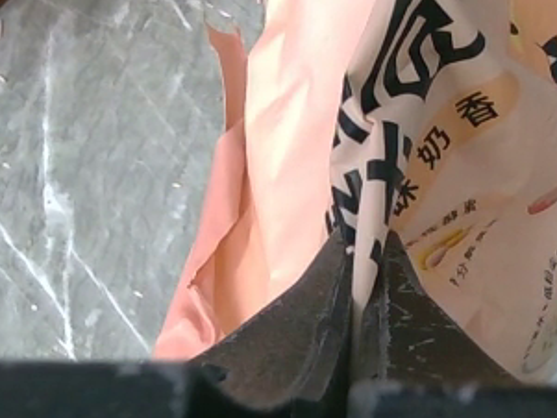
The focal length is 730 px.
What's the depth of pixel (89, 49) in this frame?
Around 352 millimeters.
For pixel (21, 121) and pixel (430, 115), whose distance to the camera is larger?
My answer is pixel (21, 121).
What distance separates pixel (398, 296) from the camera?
I'd say 103 millimeters.
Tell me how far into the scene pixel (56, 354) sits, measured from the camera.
Estimated at 341 millimeters.
